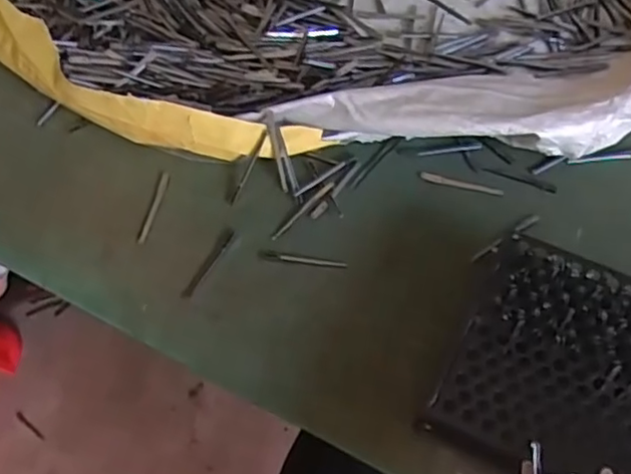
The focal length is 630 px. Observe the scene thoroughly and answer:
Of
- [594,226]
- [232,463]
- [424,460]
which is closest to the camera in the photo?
[424,460]

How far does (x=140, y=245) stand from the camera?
515 mm

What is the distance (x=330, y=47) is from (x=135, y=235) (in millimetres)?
244

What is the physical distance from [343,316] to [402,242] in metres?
0.075

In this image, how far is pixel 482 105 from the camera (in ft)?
1.623

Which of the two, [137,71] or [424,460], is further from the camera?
[137,71]

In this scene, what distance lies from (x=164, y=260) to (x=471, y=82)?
0.290 metres

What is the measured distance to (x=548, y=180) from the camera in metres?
0.518

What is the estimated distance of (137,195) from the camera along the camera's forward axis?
0.532 metres

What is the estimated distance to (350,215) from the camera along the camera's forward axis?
0.509 m

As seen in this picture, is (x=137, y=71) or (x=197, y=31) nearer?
(x=137, y=71)

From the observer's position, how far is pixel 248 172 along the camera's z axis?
531 mm

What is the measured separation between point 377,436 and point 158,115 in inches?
12.05

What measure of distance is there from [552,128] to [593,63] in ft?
0.439

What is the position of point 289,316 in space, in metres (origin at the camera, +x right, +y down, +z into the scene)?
(-0.020, 0.061, 0.484)

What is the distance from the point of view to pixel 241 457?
1.002 meters

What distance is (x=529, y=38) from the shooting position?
0.587 meters

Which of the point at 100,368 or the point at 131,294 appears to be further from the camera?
the point at 100,368

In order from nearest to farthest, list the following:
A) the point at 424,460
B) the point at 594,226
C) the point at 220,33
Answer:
the point at 424,460
the point at 594,226
the point at 220,33

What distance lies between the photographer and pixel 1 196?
1.783 feet

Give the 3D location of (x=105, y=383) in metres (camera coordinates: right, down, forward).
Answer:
(-0.357, 0.249, 1.082)

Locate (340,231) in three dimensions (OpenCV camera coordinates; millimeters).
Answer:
(20, -4, 504)

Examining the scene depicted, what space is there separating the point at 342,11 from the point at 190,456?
2.422 feet
